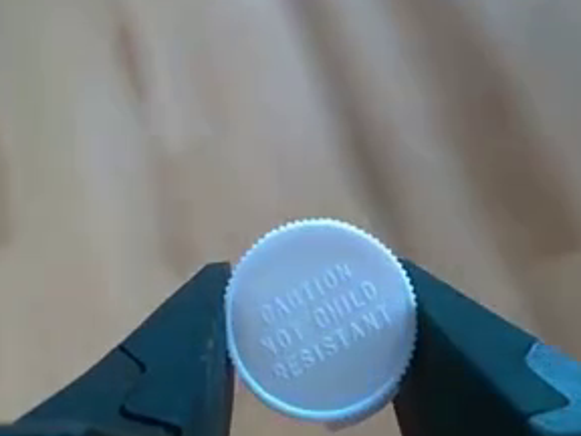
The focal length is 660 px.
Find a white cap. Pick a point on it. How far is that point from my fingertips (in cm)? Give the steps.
Where the fingertips would meet: at (314, 288), depth ≈ 10.9 cm
White cap: at (321, 303), depth ≈ 8.6 cm
Forward = object depth − fingertip depth = 8.6 − 10.9 = -2.3 cm
Right of the fingertips ≈ -0.1 cm
Down from the fingertips ≈ -0.2 cm
Distance = √(forward² + right² + down²) = √((-2.3)² + (-0.1)² + (-0.2)²) = 2.3 cm
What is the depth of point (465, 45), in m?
0.33
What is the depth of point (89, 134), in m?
0.36
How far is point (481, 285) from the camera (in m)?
0.29
